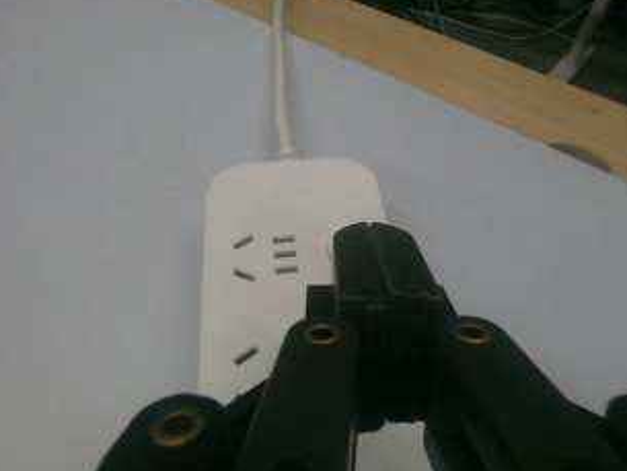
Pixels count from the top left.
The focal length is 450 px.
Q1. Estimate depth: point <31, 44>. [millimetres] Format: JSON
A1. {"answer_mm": 285}

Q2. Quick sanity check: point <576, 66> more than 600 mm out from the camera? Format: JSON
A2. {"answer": true}

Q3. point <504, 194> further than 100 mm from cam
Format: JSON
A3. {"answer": true}

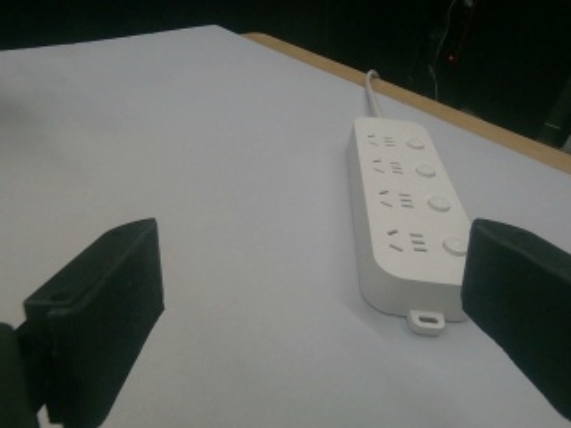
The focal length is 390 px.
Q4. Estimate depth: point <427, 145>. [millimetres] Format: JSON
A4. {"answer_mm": 330}

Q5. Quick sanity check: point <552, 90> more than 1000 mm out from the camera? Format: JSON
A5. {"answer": true}

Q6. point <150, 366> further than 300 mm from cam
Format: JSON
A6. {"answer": false}

